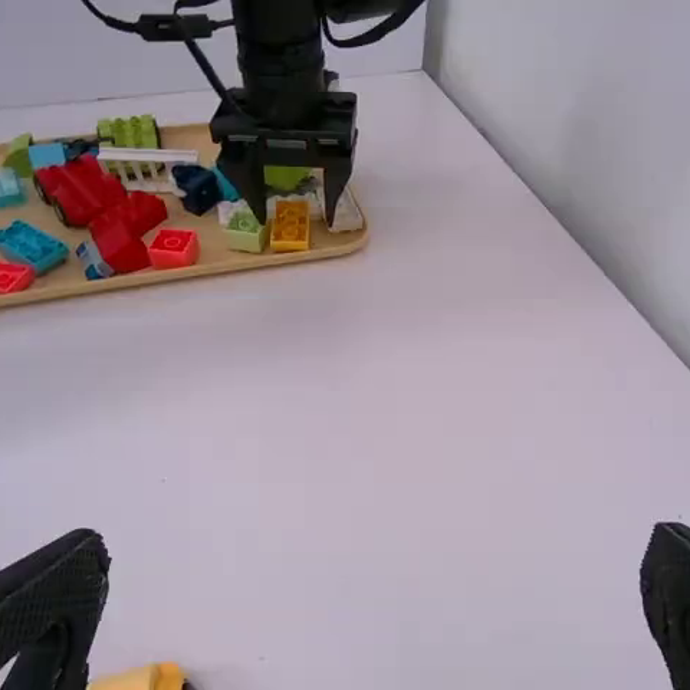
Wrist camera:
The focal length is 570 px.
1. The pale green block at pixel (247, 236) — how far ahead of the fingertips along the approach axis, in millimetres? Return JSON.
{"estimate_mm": 411}
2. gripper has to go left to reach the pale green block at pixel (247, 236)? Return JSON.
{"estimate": true}
